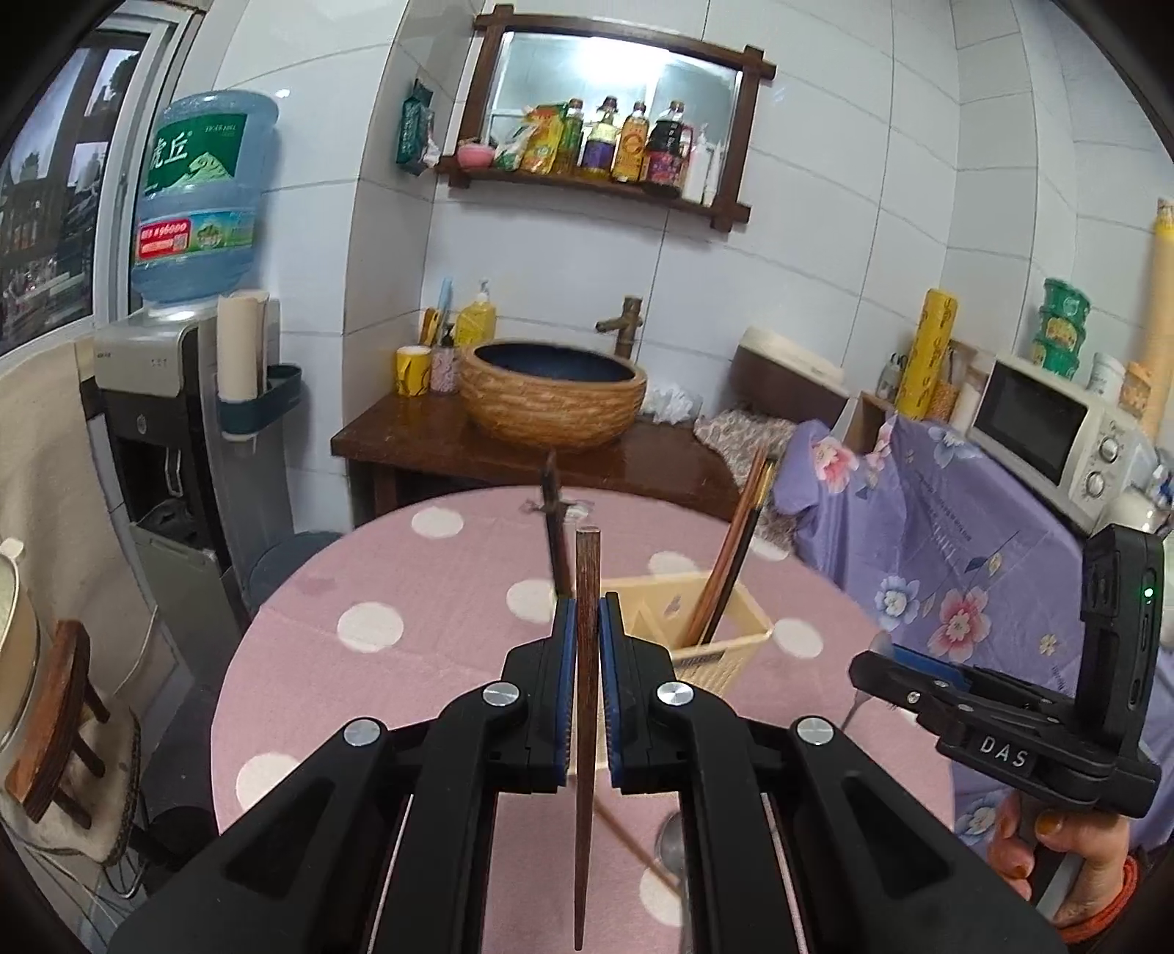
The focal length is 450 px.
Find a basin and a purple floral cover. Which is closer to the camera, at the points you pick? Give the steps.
Basin: at (532, 392), depth ≈ 73.1 cm
Purple floral cover: at (968, 571), depth ≈ 64.3 cm
Depths: 64.3 < 73.1
Closer to the camera: purple floral cover
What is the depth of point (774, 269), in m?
0.998
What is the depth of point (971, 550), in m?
0.650
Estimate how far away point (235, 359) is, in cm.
50.7
